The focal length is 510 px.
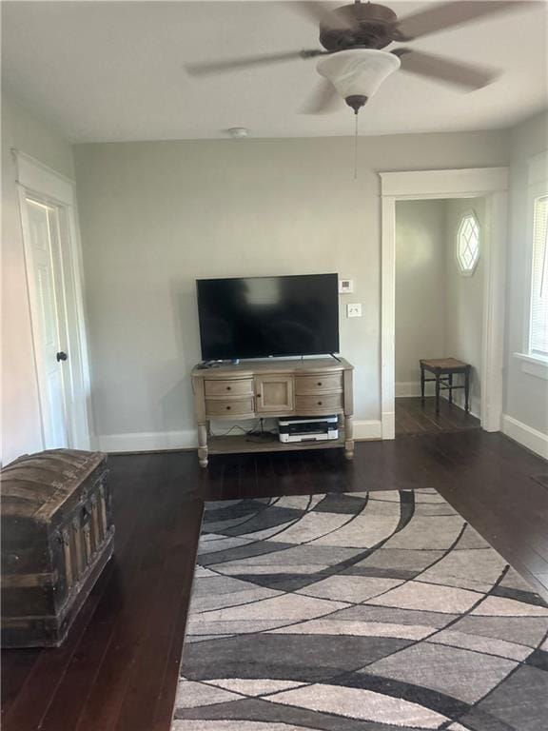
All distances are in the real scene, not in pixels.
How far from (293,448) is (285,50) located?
2711mm

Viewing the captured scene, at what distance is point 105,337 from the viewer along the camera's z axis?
4312mm

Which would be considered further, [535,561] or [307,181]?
[307,181]

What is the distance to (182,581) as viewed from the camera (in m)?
2.53

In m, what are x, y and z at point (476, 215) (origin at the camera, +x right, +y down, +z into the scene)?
(2.02, -1.49, 5.07)

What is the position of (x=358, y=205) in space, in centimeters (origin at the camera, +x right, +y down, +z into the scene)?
(71, -135, 427)

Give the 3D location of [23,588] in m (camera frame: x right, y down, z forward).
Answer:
(-1.02, 0.90, 2.06)

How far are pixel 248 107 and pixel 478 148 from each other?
2109 millimetres

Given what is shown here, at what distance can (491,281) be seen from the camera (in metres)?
4.46

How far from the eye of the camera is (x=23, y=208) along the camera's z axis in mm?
3080

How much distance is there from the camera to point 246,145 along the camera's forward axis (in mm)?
4145

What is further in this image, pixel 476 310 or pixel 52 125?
pixel 476 310

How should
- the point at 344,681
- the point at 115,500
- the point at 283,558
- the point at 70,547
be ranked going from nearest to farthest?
the point at 344,681, the point at 70,547, the point at 283,558, the point at 115,500

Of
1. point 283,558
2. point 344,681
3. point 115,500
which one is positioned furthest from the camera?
point 115,500

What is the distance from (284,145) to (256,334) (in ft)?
5.16

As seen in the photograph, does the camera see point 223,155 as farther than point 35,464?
Yes

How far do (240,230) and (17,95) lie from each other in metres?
1.82

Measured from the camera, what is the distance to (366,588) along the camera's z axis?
2.38 metres

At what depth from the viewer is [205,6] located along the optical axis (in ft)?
6.80

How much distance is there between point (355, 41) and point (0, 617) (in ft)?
8.93

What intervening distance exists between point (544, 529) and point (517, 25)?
101 inches

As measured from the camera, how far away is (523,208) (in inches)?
162

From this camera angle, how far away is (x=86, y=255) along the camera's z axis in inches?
166
